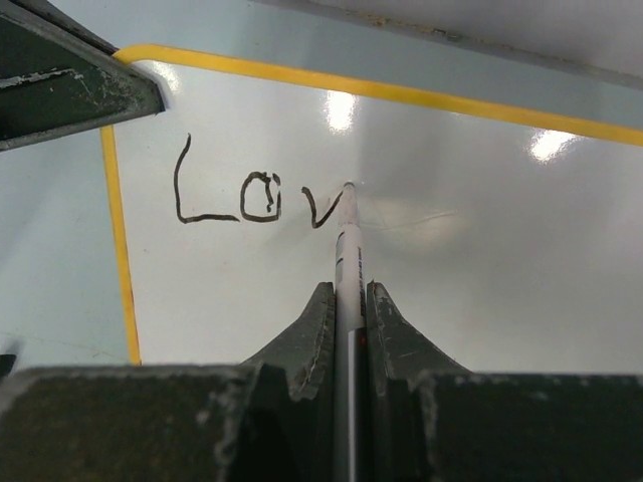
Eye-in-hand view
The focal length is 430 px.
Report the depth value at the small white whiteboard seen at (528, 261).
About 19.1 cm.
From where this photo was taken, how far away is the slim white marker seen at (348, 241)?
About 16.1 cm.
How far from the camera would you say the surface at (14, 271) is?
About 39.6 cm.
how far away is the surface at (183, 150) from the camera in this shot
About 19.6 cm.
Give me the depth of the surface at (533, 319).
About 20.4 cm.
Tell me the distance between the camera and the surface at (136, 263).
About 22.8 cm.
